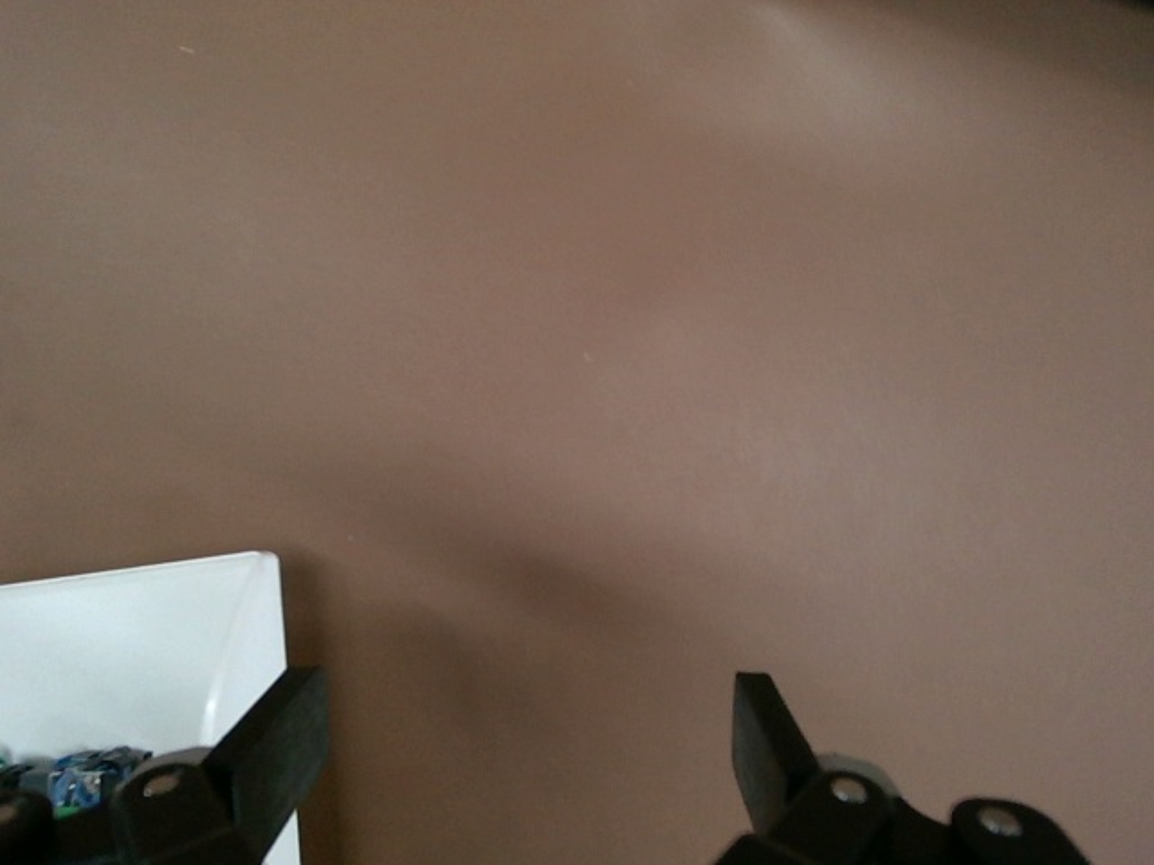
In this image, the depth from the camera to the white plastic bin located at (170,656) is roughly 335 millimetres.
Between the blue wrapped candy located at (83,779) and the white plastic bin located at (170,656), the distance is 62 millimetres.
